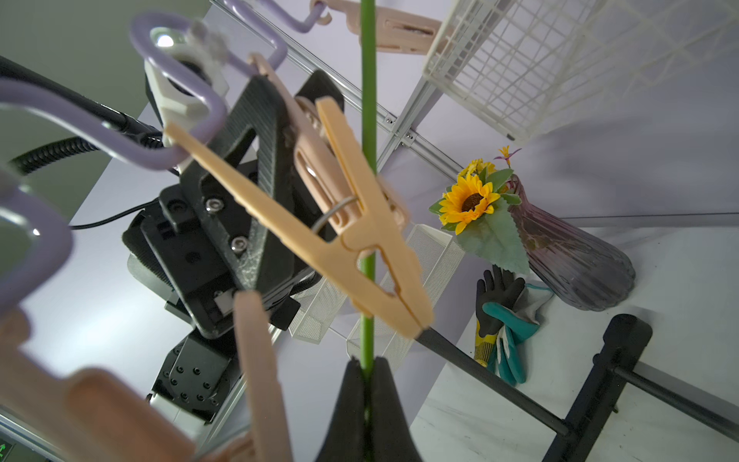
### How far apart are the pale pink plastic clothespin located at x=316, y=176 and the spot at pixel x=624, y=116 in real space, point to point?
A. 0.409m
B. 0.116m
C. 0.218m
A. 0.409m

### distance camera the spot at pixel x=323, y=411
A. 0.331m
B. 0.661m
B. 0.661m

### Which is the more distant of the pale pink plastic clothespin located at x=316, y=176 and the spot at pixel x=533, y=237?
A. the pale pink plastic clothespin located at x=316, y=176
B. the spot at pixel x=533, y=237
B. the spot at pixel x=533, y=237

